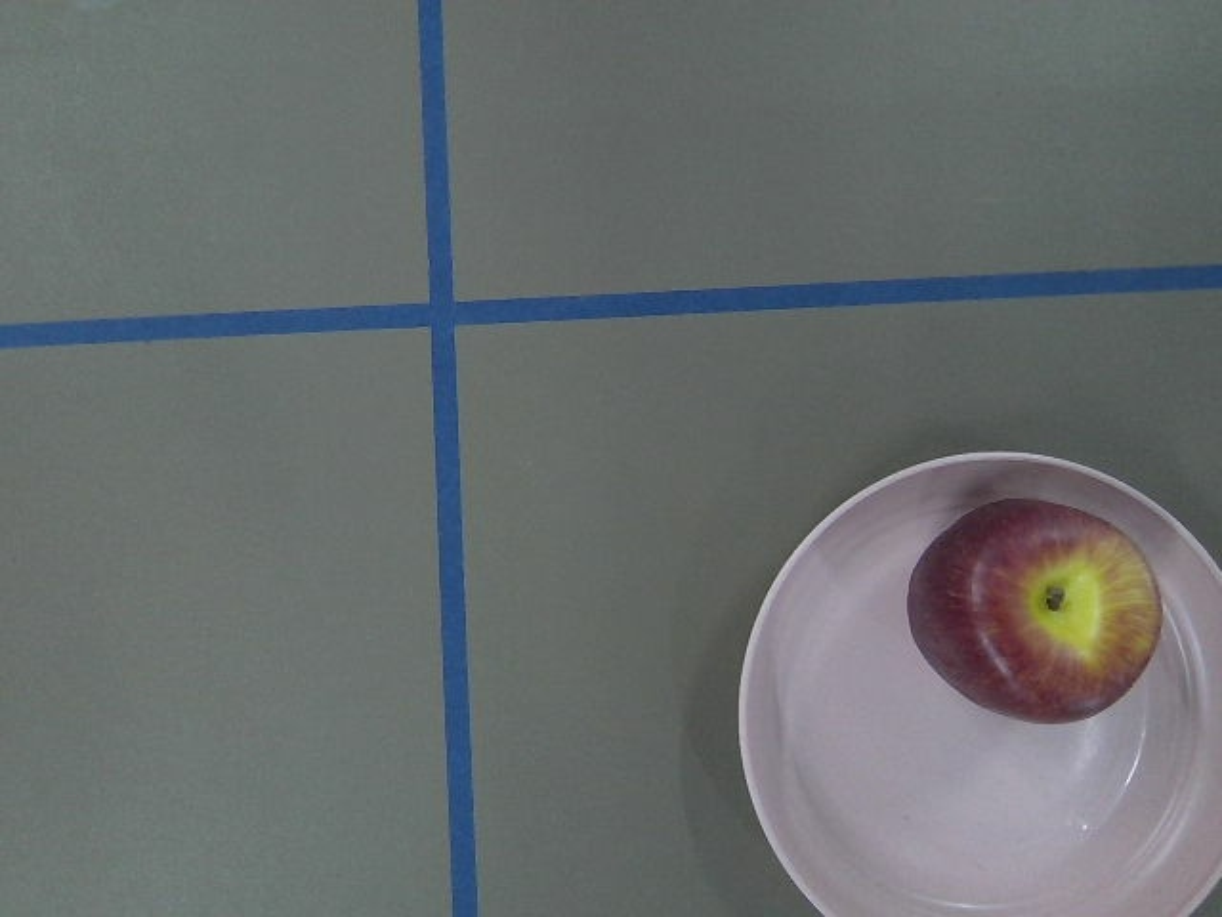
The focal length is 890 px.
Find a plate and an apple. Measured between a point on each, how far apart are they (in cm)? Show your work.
Plate: pixel (905, 801), depth: about 35.3 cm
Apple: pixel (1033, 597), depth: about 29.6 cm
Difference in the image plane: about 9.3 cm
Depth difference = 35.3 - 29.6 = 5.7 cm
Straight-line distance = sqrt(difference in the image plane^2 + depth difference^2) = sqrt(9.3^2 + 5.7^2) = 10.9 cm
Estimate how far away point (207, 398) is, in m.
0.374
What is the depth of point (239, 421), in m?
0.373
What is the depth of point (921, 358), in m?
0.369
